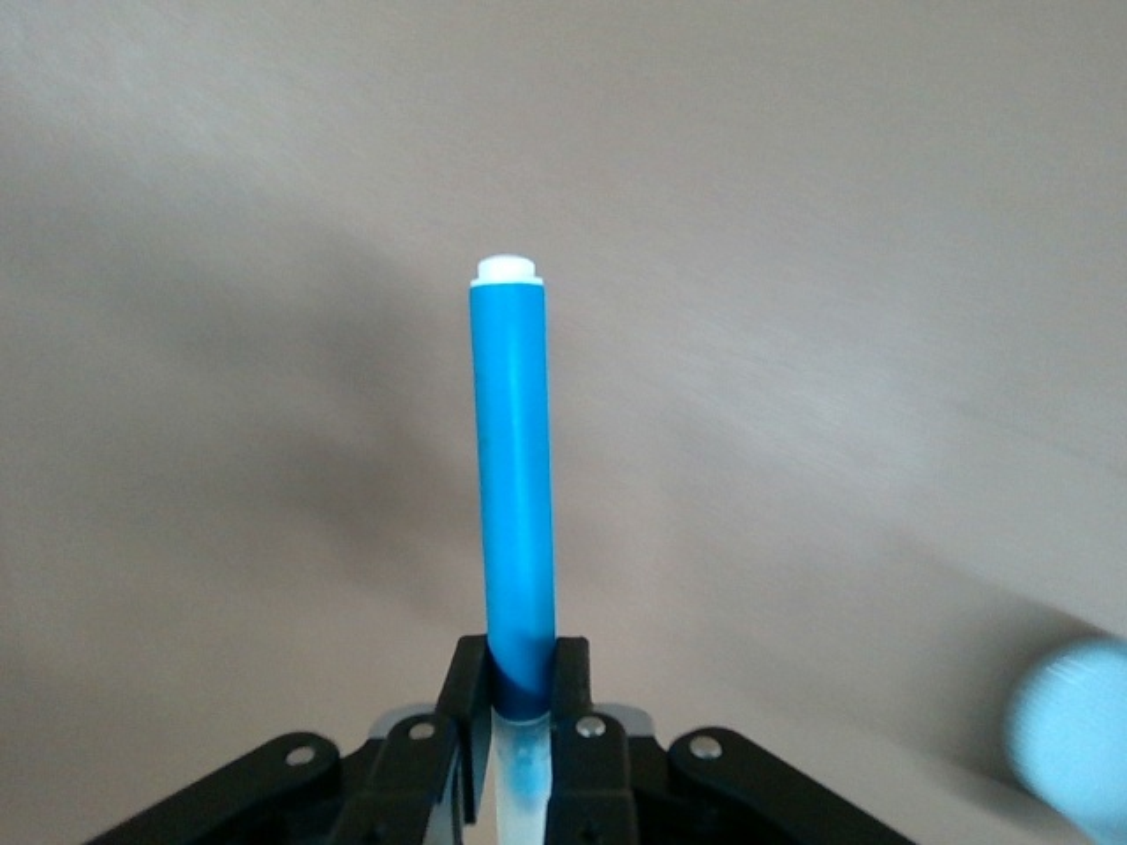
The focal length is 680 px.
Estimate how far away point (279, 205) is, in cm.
24.9
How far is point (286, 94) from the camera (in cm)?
24.4
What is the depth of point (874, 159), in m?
0.250
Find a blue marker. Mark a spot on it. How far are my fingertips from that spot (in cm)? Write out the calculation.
Where the fingertips would meet: at (523, 673), depth ≈ 16.4 cm
Blue marker: at (506, 291), depth ≈ 12.4 cm
Ahead = object depth - fingertip depth = 12.4 - 16.4 = -4.0 cm
Right of the fingertips ≈ 0.0 cm
Down from the fingertips ≈ -8.4 cm
Distance = sqrt(ahead^2 + right^2 + down^2) = sqrt((-4.0)^2 + 0.0^2 + (-8.4)^2) = 9.3 cm
